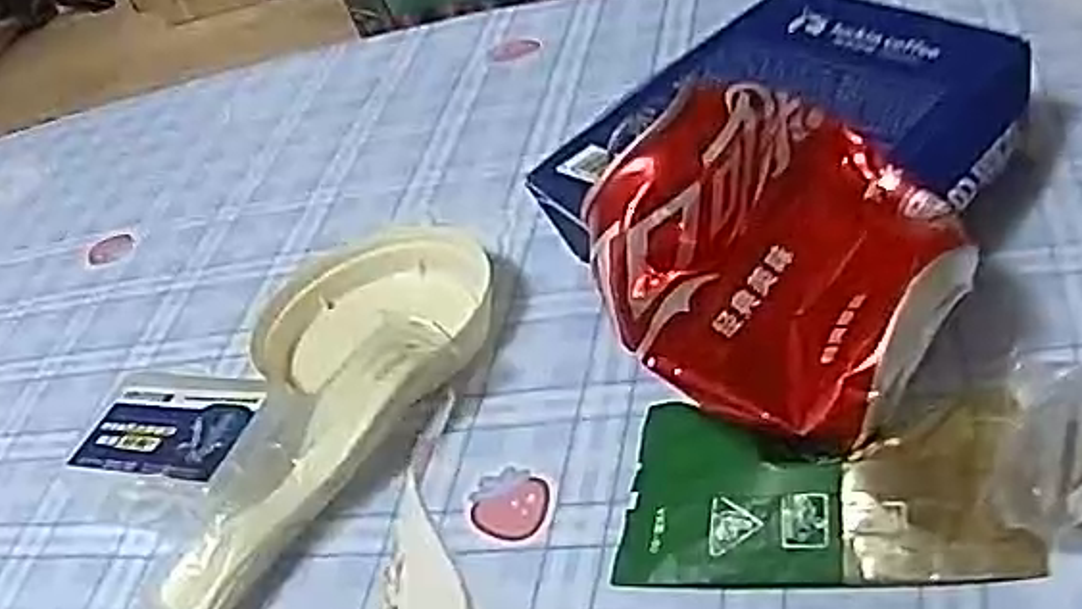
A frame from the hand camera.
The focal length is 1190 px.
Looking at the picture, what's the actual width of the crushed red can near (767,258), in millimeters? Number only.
93

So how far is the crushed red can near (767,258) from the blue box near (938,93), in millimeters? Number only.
107

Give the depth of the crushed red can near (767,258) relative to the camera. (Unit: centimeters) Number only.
31.9

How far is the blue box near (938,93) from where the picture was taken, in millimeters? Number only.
360

